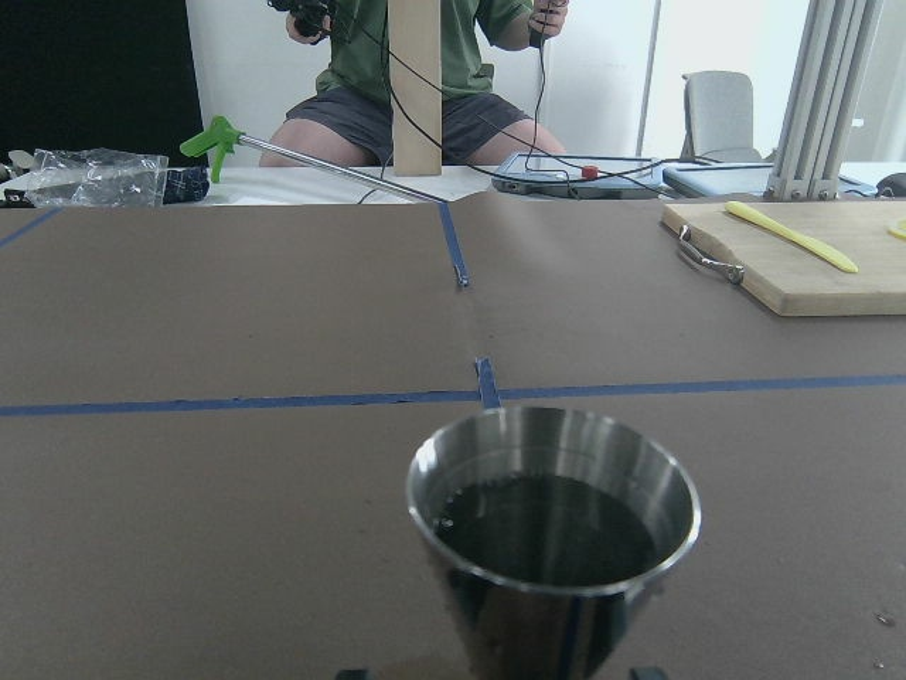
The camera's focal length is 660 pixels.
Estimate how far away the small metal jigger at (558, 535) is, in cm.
11.2
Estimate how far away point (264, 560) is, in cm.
25.2
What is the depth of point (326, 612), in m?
0.231
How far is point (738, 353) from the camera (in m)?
0.407
